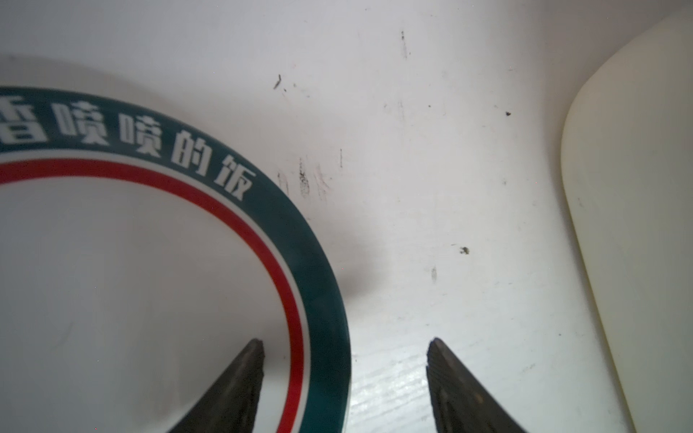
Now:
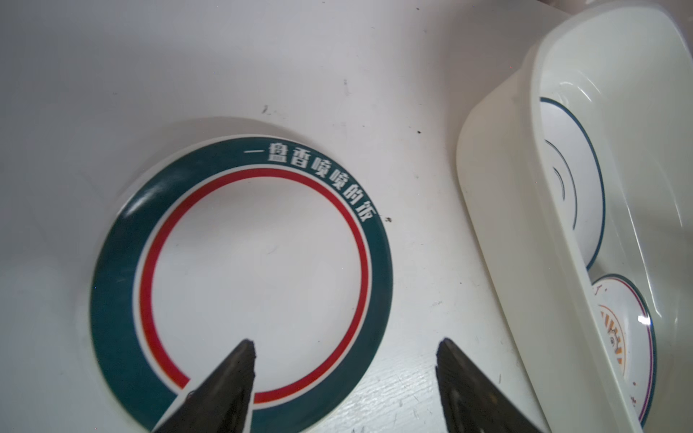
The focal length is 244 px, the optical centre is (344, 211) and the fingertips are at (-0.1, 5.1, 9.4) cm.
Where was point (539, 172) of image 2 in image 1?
out of view
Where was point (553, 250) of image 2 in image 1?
out of view
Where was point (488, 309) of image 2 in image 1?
[593, 368]
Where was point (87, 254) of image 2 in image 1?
out of view
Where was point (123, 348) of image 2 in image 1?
out of view
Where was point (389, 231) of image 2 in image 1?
[465, 267]
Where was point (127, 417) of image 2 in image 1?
out of view
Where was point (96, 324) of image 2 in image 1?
out of view
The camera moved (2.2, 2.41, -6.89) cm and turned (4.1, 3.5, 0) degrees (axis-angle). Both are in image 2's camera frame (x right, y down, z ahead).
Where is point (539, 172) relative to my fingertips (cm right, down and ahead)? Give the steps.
Match in image 1: out of view, so can't triangulate
Depth ~ 15.2 cm
Right of the camera ~ 12.2 cm
Down from the camera ~ -2.2 cm
From the fingertips = (right, down, depth) - fingertips = (12.2, -2.2, 15.2) - (-0.1, 5.1, 9.4) = (12.3, -7.3, 5.8) cm
Between the fingers? no
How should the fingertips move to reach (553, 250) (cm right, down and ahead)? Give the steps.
Match in image 1: out of view, so can't triangulate
Depth ~ 16.2 cm
Right of the camera = (x - centre x) * depth / focal length = (553 - 344) * 16.2 / 244 = 13.9 cm
Down from the camera = (y - centre y) * depth / focal length = (250 - 211) * 16.2 / 244 = 2.6 cm
From the fingertips = (right, down, depth) - fingertips = (13.9, 2.6, 16.2) - (-0.1, 5.1, 9.4) = (14.0, -2.5, 6.8) cm
Between the fingers? no
